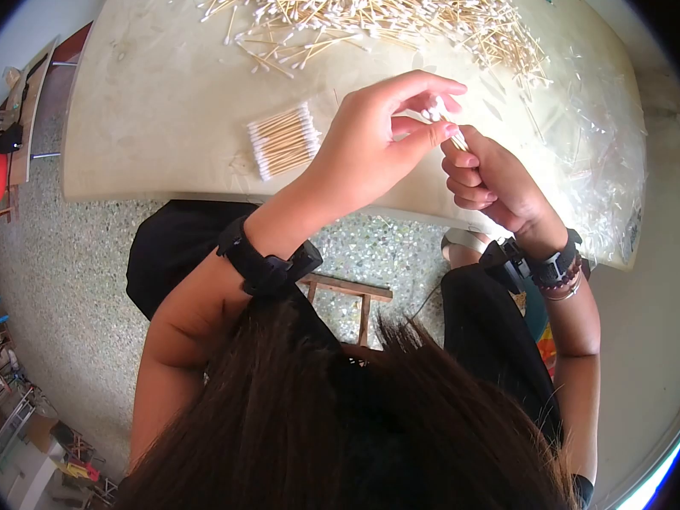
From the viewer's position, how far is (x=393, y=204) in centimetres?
31.0

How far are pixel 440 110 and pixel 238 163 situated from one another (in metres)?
0.23

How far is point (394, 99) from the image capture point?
0.438 ft

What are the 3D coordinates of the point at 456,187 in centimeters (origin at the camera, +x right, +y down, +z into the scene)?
(10.3, -6.0, 21.0)

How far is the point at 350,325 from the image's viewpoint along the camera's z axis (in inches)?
31.72

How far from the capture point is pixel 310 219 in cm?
16.5

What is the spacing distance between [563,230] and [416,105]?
0.17 m

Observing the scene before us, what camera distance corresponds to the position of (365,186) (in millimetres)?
158

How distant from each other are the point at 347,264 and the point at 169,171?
1.824 ft

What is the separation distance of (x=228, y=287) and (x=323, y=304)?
62.3 centimetres

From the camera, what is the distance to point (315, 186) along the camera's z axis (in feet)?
0.52

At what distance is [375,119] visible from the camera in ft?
0.45

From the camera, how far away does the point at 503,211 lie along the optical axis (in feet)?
0.65

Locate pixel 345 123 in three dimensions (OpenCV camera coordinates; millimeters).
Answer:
(4, -77, 141)

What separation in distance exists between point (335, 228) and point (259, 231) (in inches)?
22.25

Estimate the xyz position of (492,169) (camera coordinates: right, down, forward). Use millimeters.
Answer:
(120, -68, 174)

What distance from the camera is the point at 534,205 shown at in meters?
0.17
